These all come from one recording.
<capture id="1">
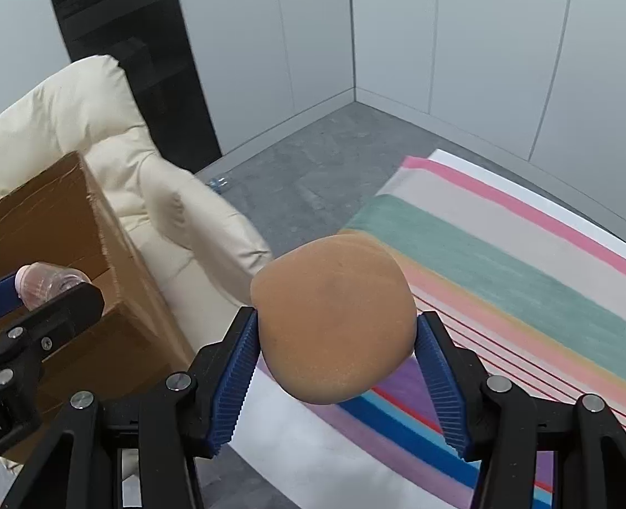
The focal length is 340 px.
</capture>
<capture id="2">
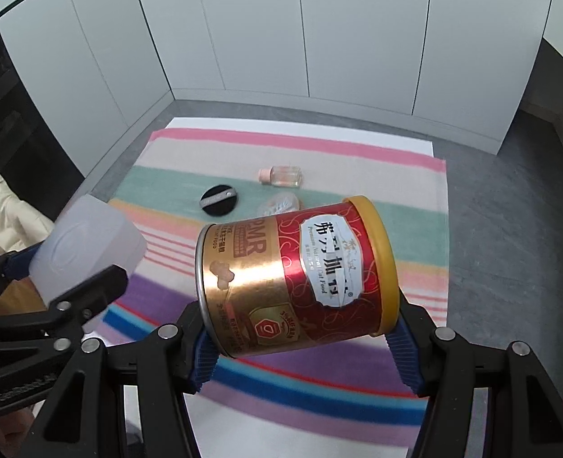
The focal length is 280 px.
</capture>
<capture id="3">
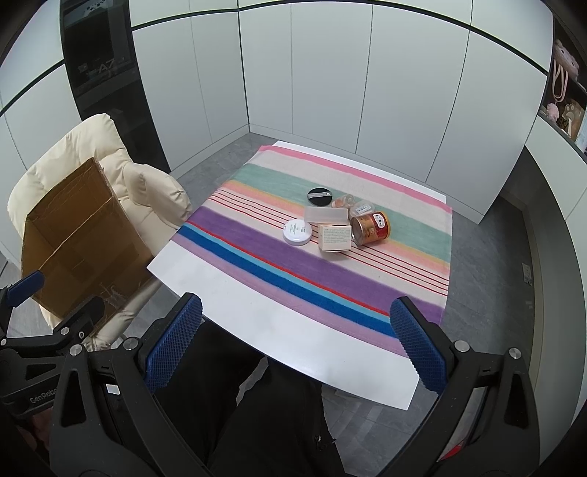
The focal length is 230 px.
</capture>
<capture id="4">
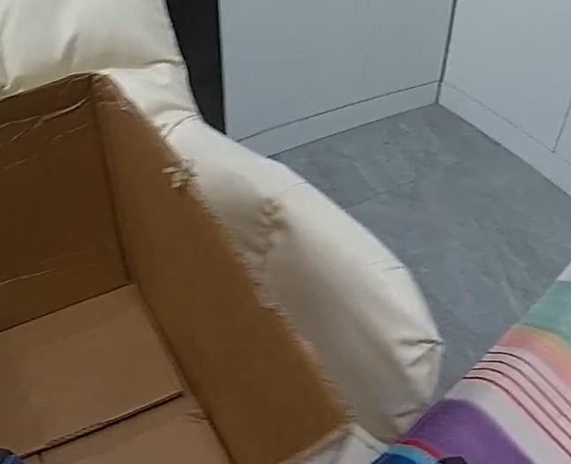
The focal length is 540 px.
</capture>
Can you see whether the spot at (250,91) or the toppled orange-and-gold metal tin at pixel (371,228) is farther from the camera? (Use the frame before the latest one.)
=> The spot at (250,91).
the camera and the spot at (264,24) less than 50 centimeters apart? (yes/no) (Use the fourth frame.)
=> No.
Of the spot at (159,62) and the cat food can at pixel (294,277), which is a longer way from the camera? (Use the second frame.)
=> The spot at (159,62).
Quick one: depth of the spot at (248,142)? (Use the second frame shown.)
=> Approx. 47.2 centimeters.
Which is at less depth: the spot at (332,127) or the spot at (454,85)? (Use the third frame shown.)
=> The spot at (454,85).
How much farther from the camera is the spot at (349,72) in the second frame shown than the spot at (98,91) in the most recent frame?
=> 62.5 centimeters.
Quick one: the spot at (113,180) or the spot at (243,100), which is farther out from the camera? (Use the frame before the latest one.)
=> The spot at (243,100).
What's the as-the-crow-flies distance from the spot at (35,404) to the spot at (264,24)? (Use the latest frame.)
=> Approx. 96.1 centimeters.
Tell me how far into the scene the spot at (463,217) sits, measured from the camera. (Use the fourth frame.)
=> Approx. 123.1 centimeters.
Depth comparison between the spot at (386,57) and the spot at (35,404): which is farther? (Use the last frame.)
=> The spot at (386,57).
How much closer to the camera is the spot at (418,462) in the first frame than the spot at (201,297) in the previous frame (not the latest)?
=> 9.0 centimeters.
